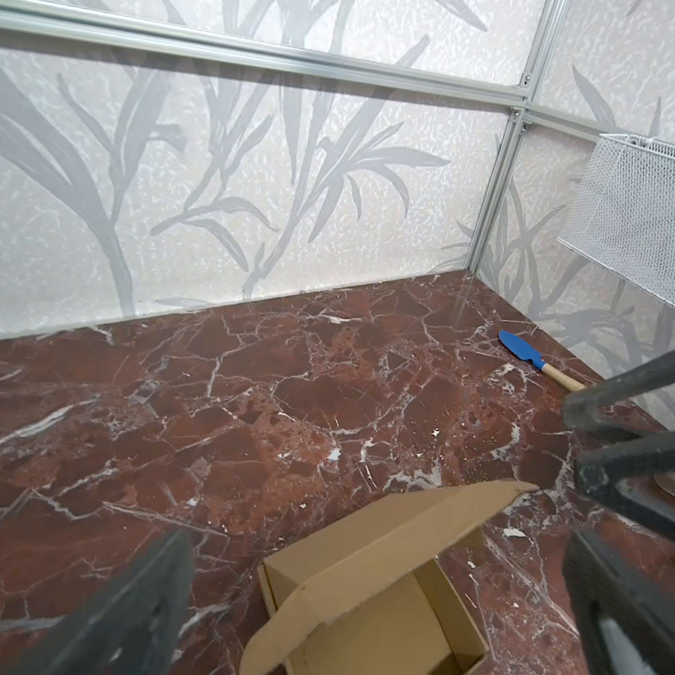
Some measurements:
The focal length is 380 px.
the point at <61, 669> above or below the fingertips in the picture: Below.
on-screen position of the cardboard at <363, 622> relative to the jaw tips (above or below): Below.
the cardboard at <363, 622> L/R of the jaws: Left.
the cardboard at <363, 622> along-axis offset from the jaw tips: 0.153 metres.
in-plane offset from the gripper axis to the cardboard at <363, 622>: Left: 0.012 metres, then down: 0.314 metres.
